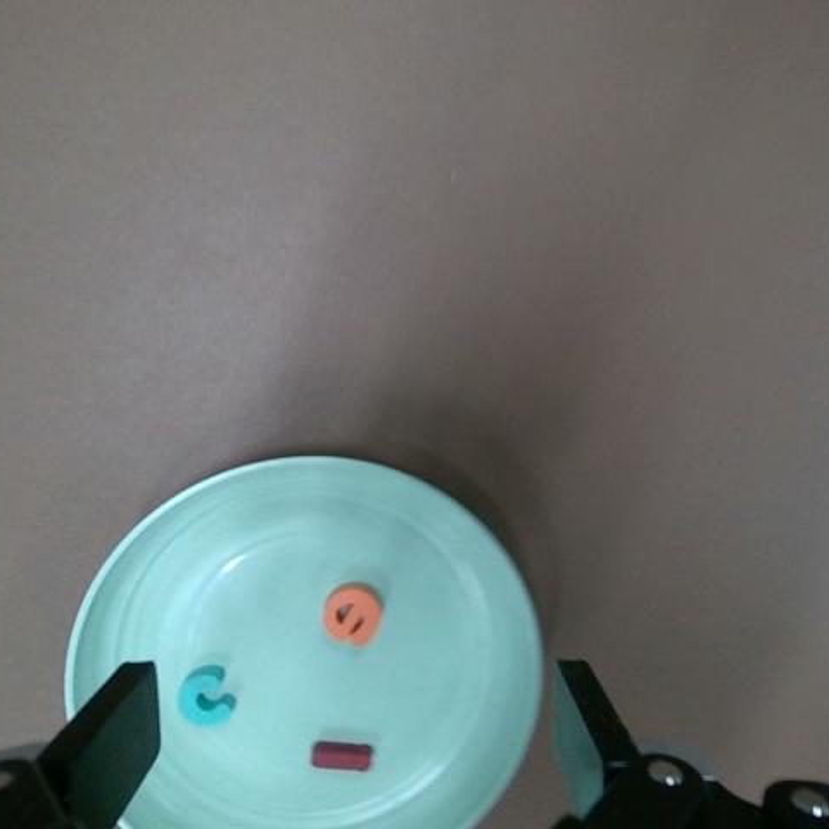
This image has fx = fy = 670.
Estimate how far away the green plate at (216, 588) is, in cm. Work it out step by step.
True size ≈ 19.3 cm
Opposite edges: (71, 643), (539, 643)
Apparent size = 539 − 71 = 468 px
Distance from the camera = focal length × true size ÷ apparent size = 670 × 19.3 ÷ 468 = 27.6 cm
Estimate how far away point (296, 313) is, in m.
0.29
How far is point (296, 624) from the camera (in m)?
0.30
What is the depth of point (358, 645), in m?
0.30
